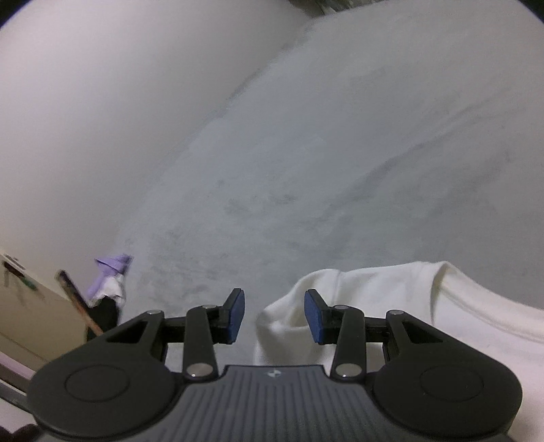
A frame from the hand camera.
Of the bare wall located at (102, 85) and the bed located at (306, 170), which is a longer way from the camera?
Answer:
The bare wall is further away.
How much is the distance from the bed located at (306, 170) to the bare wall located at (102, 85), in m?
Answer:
Straight line: 1.610 meters.
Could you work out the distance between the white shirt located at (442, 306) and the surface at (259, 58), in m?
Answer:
It comes to 2.067 meters.
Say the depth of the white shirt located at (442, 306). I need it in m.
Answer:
0.126 meters.
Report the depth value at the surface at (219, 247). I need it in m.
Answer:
The surface at (219, 247) sits about 0.342 meters away.
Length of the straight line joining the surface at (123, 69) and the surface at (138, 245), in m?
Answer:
That's roughly 1.324 meters.
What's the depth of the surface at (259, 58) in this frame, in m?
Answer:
It's roughly 1.609 meters from the lens.
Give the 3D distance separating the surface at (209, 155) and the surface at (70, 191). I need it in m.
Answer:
That's roughly 1.135 meters.
